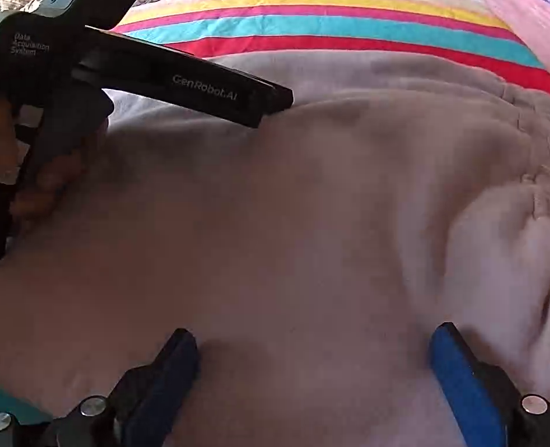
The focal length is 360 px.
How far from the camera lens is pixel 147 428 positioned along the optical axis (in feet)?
0.228

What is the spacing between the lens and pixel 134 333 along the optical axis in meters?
0.127

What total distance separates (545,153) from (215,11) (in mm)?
400

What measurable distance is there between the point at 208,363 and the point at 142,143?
0.131 metres

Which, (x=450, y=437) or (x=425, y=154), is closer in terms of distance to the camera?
(x=450, y=437)

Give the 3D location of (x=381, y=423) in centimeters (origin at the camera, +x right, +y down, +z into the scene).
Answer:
(3.2, 6.2, 9.5)

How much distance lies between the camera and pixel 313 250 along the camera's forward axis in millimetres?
135

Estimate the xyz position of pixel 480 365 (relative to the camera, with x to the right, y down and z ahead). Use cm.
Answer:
(5.4, 3.7, 7.9)

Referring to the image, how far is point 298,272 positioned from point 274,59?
7.05 inches

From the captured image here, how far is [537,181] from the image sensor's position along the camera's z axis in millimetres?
135

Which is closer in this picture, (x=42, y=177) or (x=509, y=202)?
(x=509, y=202)

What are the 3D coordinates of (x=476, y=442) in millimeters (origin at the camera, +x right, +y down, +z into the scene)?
(47, 52, 65)

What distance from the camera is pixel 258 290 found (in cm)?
13.1

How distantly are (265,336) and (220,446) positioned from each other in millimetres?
41

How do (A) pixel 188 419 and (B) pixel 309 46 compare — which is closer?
(A) pixel 188 419

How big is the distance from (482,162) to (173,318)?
14.4 centimetres

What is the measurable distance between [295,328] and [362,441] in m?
0.044

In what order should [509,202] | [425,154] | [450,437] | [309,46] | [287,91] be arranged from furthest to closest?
[309,46]
[287,91]
[425,154]
[509,202]
[450,437]

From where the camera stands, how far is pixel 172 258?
0.480 ft

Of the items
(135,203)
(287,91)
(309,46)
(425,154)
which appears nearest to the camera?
(425,154)

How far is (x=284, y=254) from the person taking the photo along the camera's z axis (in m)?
0.138

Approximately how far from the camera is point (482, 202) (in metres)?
0.129

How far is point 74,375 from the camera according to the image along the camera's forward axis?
11.7 cm
